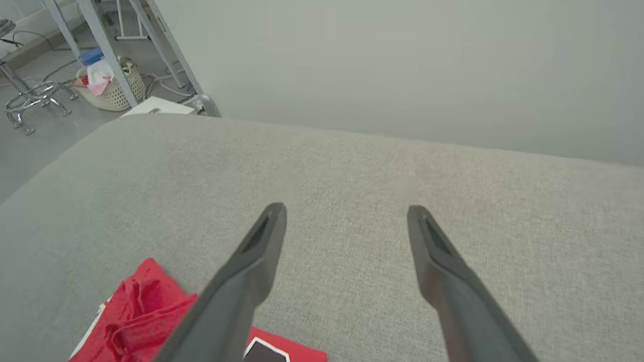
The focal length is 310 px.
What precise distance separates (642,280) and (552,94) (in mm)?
357

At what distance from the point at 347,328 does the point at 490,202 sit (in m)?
0.20

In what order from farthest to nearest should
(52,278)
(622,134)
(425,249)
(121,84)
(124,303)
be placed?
1. (121,84)
2. (622,134)
3. (52,278)
4. (124,303)
5. (425,249)

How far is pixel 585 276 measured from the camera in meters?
0.25

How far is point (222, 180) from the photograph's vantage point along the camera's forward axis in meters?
0.42

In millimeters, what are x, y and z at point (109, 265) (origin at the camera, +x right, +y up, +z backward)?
(-253, -101, -364)

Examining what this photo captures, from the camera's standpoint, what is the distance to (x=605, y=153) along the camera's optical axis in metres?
0.52

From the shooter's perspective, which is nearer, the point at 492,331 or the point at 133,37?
the point at 492,331

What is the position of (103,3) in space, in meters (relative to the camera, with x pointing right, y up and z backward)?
(-1.819, 1.480, -2.537)

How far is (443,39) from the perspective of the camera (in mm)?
502

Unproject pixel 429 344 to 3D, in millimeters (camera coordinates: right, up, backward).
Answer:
(88, -134, -241)

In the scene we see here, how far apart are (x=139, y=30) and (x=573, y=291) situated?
9.357ft

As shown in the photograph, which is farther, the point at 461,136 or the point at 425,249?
the point at 461,136

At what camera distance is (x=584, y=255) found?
266 mm

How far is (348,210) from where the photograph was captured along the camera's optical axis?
34.9cm

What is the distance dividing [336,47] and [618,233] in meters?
0.52

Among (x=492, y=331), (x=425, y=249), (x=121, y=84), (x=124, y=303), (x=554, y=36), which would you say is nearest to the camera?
(x=492, y=331)

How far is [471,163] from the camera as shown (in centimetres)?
38.0

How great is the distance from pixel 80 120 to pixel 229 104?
121.0cm

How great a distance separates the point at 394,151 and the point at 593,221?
9.19 inches

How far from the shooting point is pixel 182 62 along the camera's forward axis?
842mm

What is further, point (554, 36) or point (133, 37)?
point (133, 37)

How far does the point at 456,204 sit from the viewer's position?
0.33 metres
